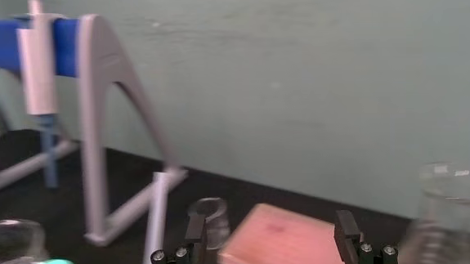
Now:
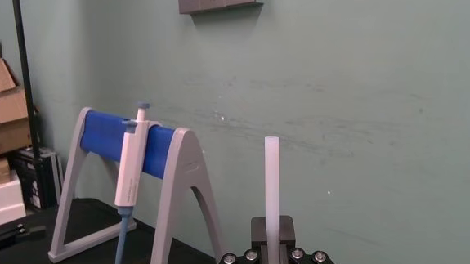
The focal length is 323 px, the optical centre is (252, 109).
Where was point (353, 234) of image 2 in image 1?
[300, 121]
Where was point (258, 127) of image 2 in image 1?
[195, 28]
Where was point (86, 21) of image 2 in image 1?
out of view
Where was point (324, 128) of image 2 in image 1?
[262, 17]
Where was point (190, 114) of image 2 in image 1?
[120, 26]
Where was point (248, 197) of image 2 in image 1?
[195, 104]
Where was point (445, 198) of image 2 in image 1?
[382, 70]
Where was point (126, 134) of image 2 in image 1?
[21, 30]
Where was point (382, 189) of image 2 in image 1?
[324, 71]
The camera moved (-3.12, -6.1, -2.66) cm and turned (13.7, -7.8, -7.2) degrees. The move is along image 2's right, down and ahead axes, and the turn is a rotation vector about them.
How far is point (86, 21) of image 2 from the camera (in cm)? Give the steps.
Match in image 1: out of view, so can't triangulate
Depth by eye ≈ 125.7 cm
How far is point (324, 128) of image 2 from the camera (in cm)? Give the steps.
Match in image 1: (262, 17)
Lens distortion: small
Corrected for the turn = (262, 17) rotated by (-13.7, 7.8, 7.2) degrees = (312, 100)
Parallax in y = 100 − 128 = -28 px
Pixels from centre = 100 − 109 = -9 px
Depth = (focal length × move down − pixels from centre × move ahead) / parallax = (323 × (-6.1) − (-9) × (-2.66)) / (-28) = (-1970.3 − 23.94) / (-28) = -1994.24 / (-28) = 71.2 cm
